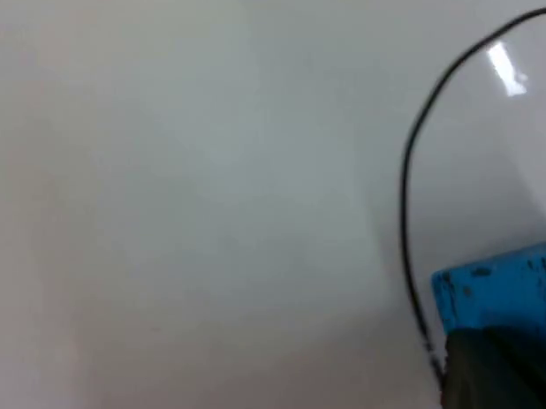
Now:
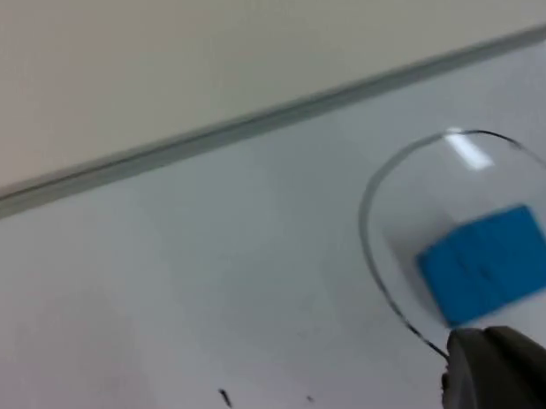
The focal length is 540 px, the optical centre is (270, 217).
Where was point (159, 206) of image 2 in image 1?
out of view
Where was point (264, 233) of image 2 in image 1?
[201, 156]
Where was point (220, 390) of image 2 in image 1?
out of view
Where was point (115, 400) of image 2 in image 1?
out of view
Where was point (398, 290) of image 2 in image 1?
hidden
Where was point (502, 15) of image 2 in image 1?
out of view
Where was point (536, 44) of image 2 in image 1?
out of view
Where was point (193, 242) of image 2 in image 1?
[10, 143]
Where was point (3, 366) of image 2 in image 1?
out of view
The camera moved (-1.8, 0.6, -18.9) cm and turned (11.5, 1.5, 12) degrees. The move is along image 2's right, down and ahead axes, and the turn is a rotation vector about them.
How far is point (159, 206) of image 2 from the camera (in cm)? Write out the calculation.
In image 1: out of view, so can't triangulate
Estimated depth ≈ 31.5 cm
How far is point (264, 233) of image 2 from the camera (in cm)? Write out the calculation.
In image 1: (201, 156)
Lens distortion: small
With the camera's turn undone = (201, 156) rotated by (-11.5, -1.5, -12) degrees = (187, 281)
Disparity in x = 187 − 264 = -77 px
Pixels from centre = 187 − 270 = -83 px
Depth = (focal length × move right − pixels from centre × move ahead) / disparity = (540 × (-1.8) − (-83) × (-18.9)) / (-77) = (-972 − 1568.7) / (-77) = -2540.7 / (-77) = 33.0 cm
